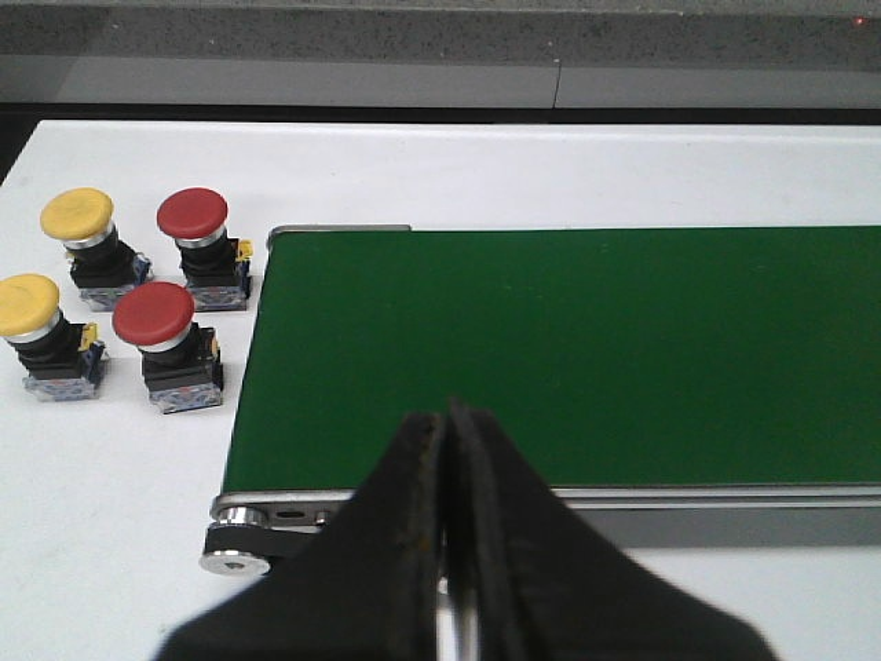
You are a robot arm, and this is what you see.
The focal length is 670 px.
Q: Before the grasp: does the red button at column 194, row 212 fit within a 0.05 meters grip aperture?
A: Yes.
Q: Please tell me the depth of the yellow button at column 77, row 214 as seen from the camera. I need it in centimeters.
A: Around 37.1 centimeters.
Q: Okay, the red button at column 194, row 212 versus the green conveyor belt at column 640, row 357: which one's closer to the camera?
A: The green conveyor belt.
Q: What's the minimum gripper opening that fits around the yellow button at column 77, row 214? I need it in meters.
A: Around 0.036 meters.
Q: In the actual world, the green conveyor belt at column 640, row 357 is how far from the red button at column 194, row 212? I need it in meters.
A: Around 0.248 meters.
